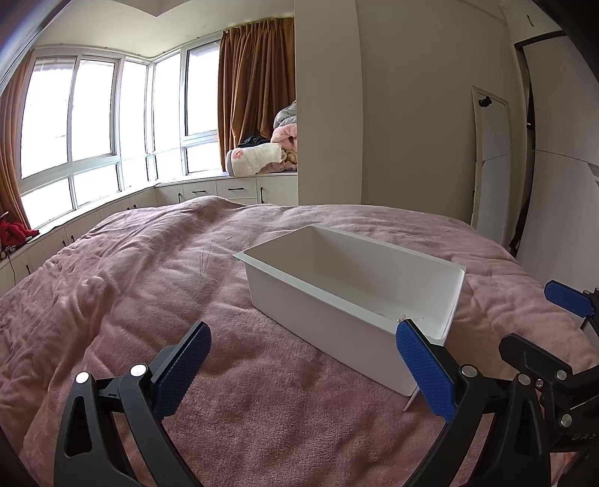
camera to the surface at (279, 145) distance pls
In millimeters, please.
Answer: The surface at (279, 145) sits about 1580 millimeters away.
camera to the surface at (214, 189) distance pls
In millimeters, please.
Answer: The surface at (214, 189) sits about 1745 millimeters away.
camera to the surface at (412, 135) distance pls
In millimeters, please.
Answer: The surface at (412, 135) sits about 1154 millimeters away.
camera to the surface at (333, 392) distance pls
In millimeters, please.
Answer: The surface at (333, 392) sits about 225 millimeters away.
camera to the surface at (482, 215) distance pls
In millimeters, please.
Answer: The surface at (482, 215) sits about 1222 millimeters away.
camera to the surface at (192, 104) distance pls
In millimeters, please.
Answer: The surface at (192, 104) sits about 1944 millimeters away.
